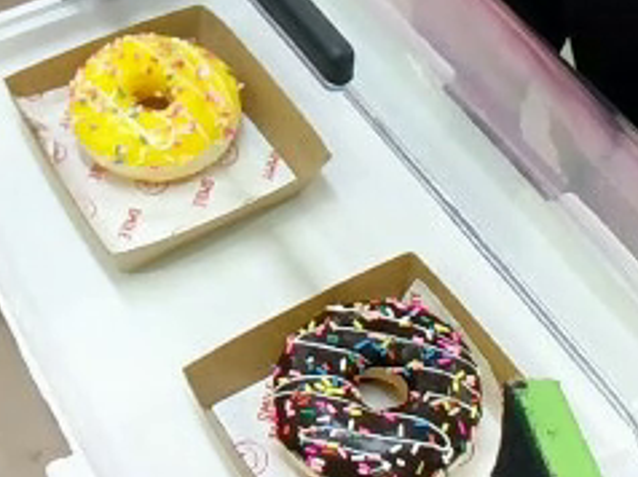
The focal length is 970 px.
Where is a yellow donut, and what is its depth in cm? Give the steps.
Pixel: (154, 100)
Edges: (71, 108), (239, 108)
Size in pixels = 239 - 71 = 168 px
True size ≈ 9.1 cm
Depth = focal length × true size / size in pixels = 970 × 9.1 / 168 = 52.5 cm
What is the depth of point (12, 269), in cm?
47.7
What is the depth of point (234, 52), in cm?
56.1
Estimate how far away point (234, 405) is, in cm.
43.4
